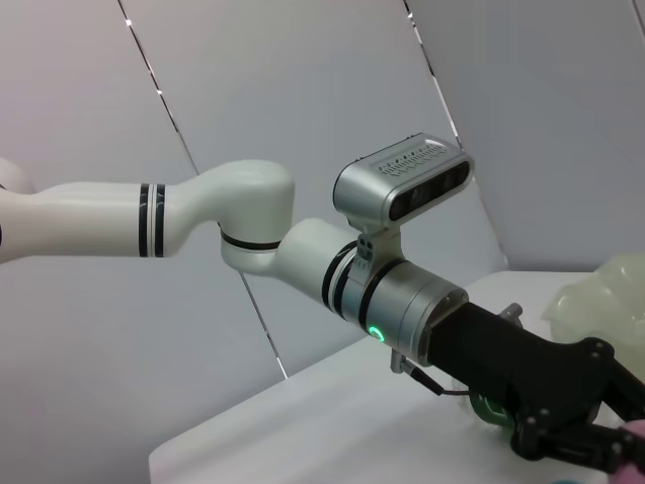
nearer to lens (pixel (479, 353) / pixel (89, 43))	pixel (479, 353)
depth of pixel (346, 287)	46.4 centimetres
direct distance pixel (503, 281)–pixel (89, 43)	68.3 centimetres
